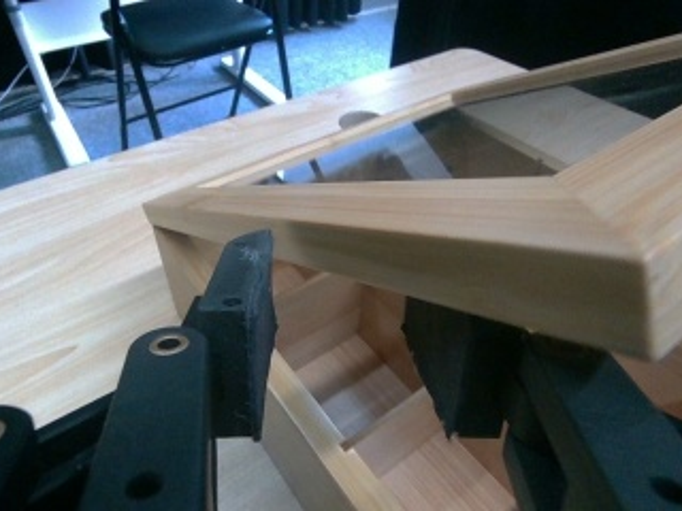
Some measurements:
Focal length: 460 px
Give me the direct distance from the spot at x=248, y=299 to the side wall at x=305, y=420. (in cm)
10.1 cm.

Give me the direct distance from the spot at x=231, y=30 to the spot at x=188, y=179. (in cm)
89.5 cm.

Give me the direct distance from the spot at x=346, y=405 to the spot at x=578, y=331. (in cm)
19.2 cm.

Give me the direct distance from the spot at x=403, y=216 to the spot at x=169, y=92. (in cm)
193.8 cm.

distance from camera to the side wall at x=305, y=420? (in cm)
16.3 cm.

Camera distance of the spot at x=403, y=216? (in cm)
8.9 cm.

